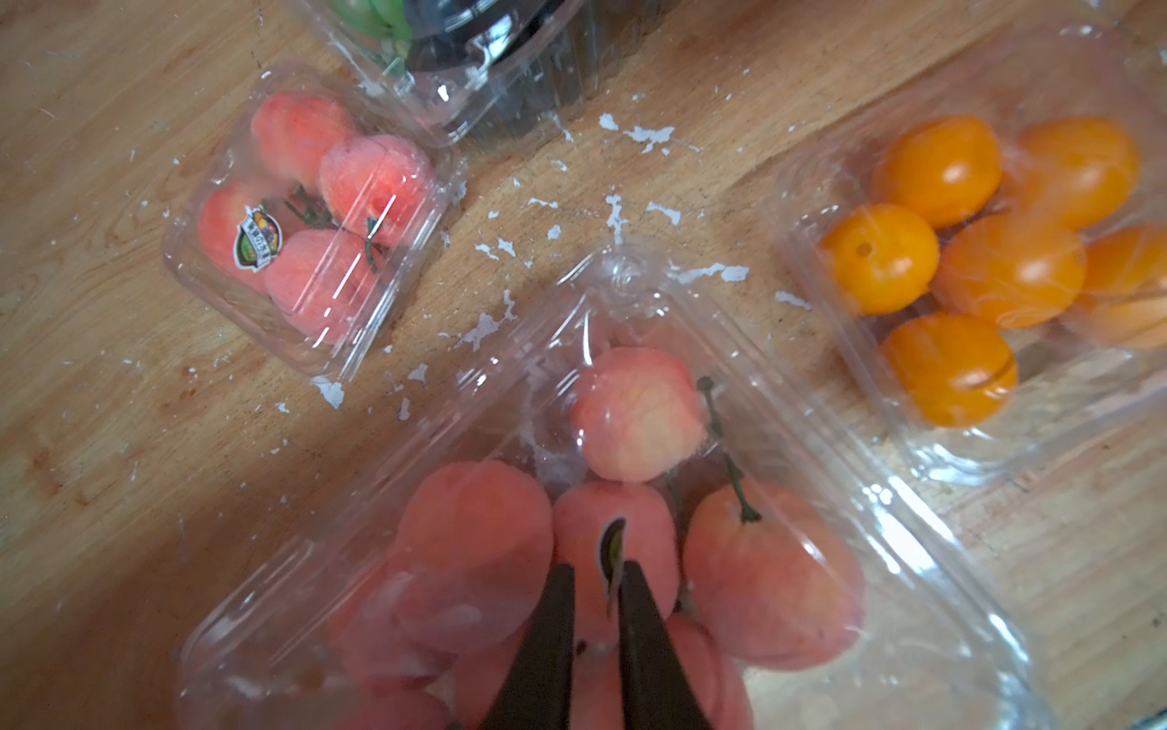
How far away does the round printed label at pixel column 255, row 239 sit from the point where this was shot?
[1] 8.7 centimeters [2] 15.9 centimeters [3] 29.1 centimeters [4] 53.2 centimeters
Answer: 2
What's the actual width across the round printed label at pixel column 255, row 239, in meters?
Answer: 0.018 meters
